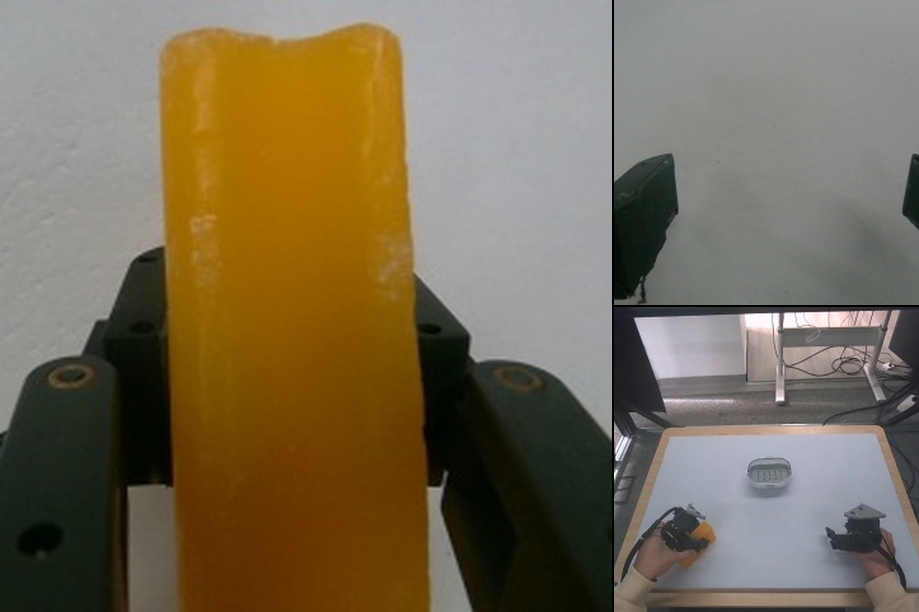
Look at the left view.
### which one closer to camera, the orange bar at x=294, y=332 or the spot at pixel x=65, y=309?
It looks like the orange bar at x=294, y=332 is nearer.

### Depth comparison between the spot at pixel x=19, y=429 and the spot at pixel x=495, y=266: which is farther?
The spot at pixel x=495, y=266 is further away.

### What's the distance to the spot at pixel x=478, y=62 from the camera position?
Approximately 14.3 cm.

